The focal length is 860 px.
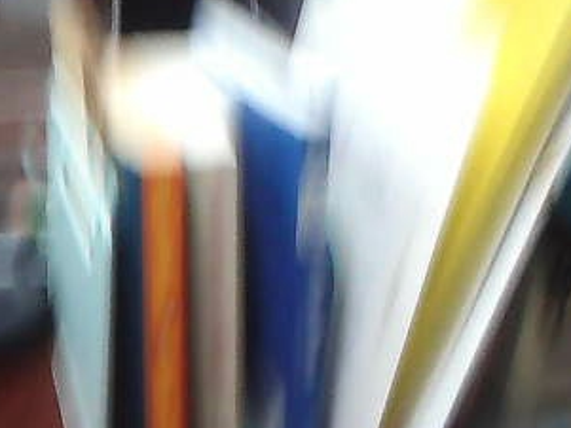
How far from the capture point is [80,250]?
43.7 centimetres

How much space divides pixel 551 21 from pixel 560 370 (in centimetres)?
22.6

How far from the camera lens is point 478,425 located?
501mm

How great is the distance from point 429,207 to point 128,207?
0.431ft

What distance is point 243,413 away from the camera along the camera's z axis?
447mm

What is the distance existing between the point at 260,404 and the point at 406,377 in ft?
0.271

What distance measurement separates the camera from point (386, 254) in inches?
15.88

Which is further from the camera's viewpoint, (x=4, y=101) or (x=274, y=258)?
(x=4, y=101)

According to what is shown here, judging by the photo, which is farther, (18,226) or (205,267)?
(18,226)

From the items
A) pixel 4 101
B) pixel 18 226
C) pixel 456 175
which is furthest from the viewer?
pixel 4 101

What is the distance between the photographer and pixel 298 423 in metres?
0.444

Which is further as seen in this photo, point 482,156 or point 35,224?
point 35,224

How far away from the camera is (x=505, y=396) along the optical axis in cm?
50.4

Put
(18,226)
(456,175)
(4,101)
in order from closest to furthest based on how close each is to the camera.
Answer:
(456,175) < (18,226) < (4,101)

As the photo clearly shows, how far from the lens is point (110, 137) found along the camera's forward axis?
375 mm

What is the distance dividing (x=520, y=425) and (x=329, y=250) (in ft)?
0.568

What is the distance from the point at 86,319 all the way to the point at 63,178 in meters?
0.088

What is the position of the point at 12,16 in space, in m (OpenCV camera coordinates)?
(-0.442, -0.321, 1.358)

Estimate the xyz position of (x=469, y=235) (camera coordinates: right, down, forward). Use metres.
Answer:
(0.082, 0.010, 0.392)

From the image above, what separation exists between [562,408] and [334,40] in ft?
0.822

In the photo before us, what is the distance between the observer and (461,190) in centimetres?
38.8

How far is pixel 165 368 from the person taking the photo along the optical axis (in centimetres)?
39.7

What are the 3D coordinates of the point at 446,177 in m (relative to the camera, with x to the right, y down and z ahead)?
(0.068, -0.016, 0.372)
